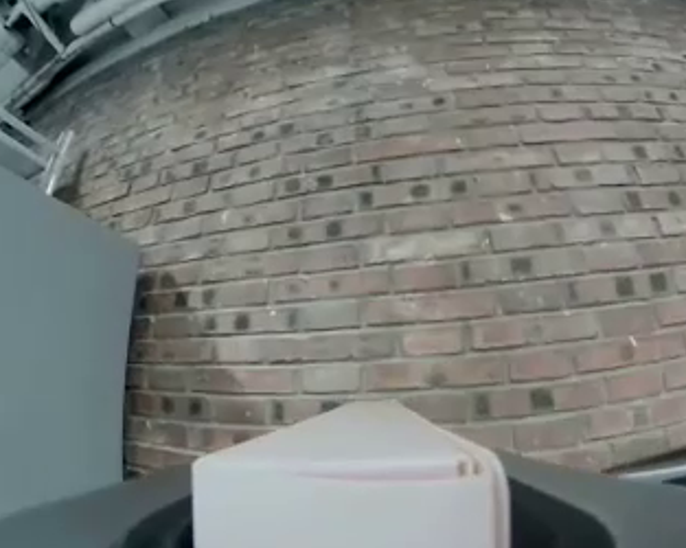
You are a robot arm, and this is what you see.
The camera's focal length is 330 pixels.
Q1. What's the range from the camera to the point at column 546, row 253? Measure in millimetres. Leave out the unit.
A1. 551

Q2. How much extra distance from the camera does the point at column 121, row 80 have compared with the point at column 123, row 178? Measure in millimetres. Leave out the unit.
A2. 220

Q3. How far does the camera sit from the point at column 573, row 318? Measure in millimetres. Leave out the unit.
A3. 507

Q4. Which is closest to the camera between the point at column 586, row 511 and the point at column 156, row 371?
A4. point at column 586, row 511

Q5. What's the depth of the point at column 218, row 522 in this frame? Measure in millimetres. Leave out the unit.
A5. 68

